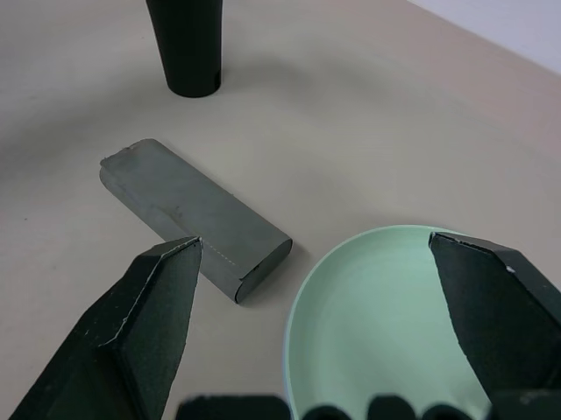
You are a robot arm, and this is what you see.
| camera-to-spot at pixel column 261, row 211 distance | 0.288 meters |
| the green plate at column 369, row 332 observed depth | 0.230 meters |
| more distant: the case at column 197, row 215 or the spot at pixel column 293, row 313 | The case at column 197, row 215 |
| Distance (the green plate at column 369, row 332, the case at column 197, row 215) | 0.144 meters |
